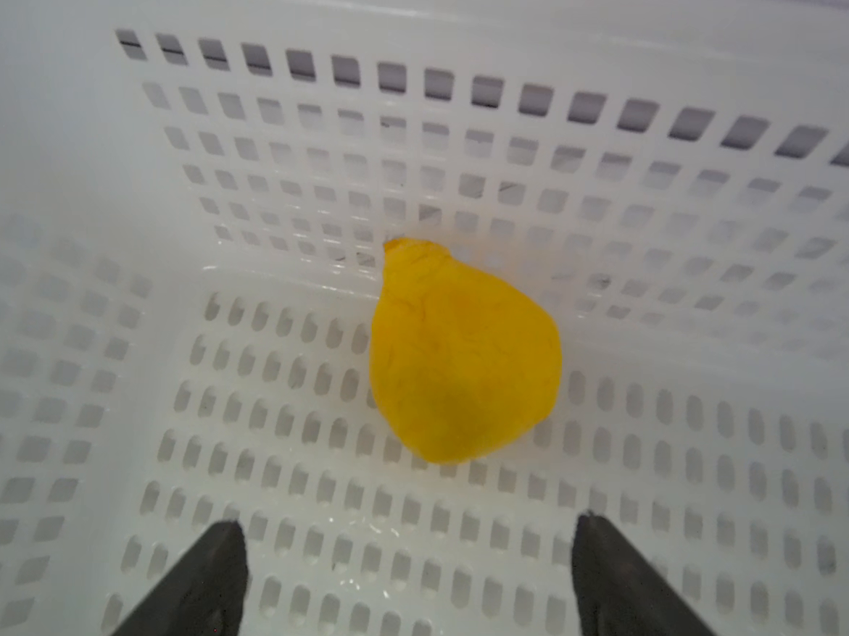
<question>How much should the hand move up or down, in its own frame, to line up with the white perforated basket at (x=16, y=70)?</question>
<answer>Up 74 mm</answer>
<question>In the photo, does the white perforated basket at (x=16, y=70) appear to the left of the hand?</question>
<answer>Yes</answer>
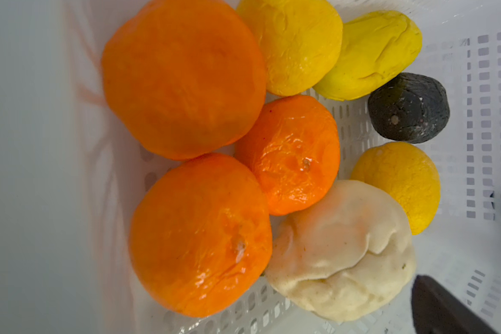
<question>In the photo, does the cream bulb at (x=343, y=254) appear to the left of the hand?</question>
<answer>No</answer>
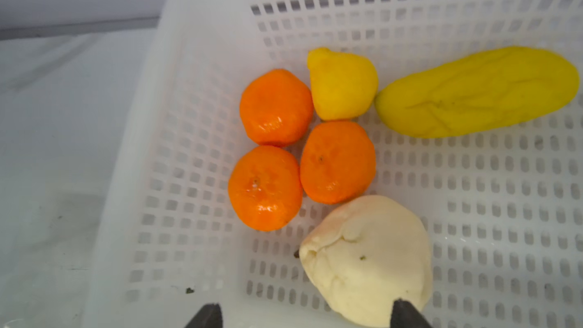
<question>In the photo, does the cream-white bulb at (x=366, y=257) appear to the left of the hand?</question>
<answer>No</answer>
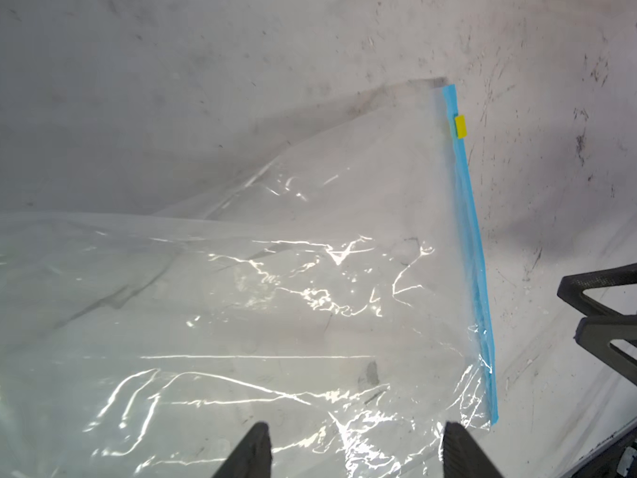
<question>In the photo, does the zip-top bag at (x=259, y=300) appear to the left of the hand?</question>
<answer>Yes</answer>
